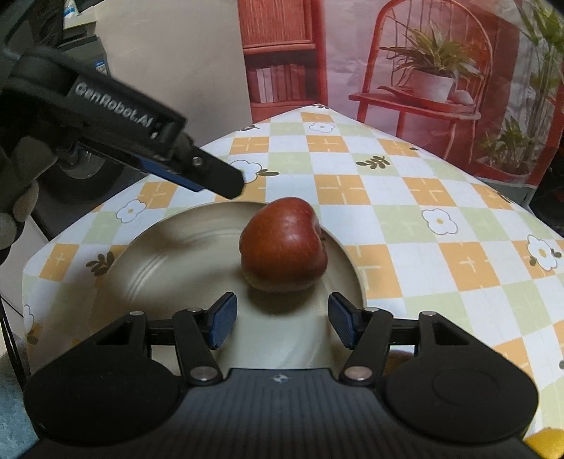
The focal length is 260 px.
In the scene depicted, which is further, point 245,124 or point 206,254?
point 245,124

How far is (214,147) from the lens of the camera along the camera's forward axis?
368mm

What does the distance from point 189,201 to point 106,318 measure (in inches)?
6.29

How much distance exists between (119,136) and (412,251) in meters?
0.23

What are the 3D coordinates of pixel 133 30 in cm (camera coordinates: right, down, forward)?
(-58.5, -80.4, 68.7)

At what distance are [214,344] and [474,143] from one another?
3.160 feet

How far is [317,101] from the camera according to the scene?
2.113ft

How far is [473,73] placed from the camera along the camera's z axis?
1.675 feet

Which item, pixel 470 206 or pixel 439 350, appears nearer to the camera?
pixel 439 350

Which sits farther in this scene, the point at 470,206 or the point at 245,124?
the point at 245,124

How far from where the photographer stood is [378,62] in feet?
1.81

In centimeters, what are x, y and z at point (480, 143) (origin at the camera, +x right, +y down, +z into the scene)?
(69.0, -30.5, 67.0)

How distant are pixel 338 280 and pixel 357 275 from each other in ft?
0.05

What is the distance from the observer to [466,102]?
581 mm

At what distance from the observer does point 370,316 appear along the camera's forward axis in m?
0.09

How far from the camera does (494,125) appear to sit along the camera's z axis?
61.0cm

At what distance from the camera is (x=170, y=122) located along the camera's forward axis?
0.295 feet
